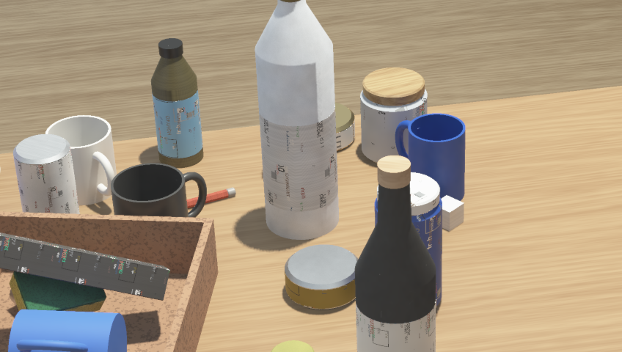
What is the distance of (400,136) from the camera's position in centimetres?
190.9

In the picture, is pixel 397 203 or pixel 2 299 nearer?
pixel 397 203

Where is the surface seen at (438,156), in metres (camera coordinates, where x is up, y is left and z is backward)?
(0.023, -0.151, -1.832)

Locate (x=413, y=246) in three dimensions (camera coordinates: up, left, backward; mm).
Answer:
(-64, -94, -1414)

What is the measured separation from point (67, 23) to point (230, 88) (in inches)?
23.10

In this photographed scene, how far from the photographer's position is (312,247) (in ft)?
5.734

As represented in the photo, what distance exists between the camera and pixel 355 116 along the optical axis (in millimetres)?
2068

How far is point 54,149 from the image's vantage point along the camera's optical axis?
1.785 metres

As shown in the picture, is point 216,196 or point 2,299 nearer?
point 2,299

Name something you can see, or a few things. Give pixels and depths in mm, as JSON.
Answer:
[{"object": "block", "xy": [452, 213], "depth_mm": 1818}, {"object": "bottle", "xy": [395, 273], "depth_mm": 1412}]

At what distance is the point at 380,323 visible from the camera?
1.438 metres

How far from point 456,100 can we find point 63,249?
2.078 m

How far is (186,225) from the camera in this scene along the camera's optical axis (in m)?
1.733

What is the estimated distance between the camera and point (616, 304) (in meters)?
1.693

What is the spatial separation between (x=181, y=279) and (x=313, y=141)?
217mm

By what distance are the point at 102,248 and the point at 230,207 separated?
0.637 ft

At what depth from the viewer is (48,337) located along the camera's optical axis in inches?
61.04

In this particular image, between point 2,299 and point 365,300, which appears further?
point 2,299
